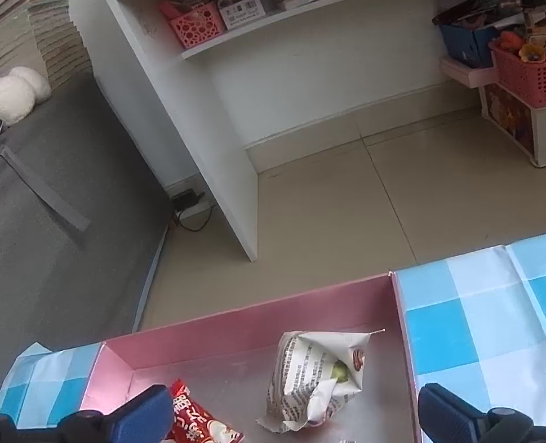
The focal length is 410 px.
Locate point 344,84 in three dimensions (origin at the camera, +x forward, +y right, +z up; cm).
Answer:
(113.0, 19.4, 39.2)

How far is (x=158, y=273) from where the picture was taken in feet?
3.43

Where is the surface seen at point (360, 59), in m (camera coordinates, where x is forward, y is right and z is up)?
(1.088, 0.234, 0.455)

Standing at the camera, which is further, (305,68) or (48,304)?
(305,68)

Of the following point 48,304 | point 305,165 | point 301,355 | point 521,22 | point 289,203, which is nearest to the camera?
point 301,355

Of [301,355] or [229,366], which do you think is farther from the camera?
[229,366]

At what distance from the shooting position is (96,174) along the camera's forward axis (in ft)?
2.86

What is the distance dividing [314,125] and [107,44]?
2.032 ft

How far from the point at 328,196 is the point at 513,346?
81.7 cm

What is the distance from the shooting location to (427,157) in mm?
1017

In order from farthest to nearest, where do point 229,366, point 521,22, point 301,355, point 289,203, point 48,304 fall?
point 289,203, point 521,22, point 48,304, point 229,366, point 301,355

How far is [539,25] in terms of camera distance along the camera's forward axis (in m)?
0.67

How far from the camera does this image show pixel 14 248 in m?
0.58

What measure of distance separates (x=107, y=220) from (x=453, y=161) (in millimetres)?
817

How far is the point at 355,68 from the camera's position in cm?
110.3

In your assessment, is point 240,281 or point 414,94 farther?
point 414,94

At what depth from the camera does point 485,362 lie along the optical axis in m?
0.23

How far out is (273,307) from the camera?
289mm

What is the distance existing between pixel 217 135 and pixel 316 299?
74.8 centimetres

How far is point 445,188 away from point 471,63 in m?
0.35

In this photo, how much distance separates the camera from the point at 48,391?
1.220 ft

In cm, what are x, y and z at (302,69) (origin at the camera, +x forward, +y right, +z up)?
(110.3, 7.7, 42.2)

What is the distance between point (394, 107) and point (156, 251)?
771 millimetres
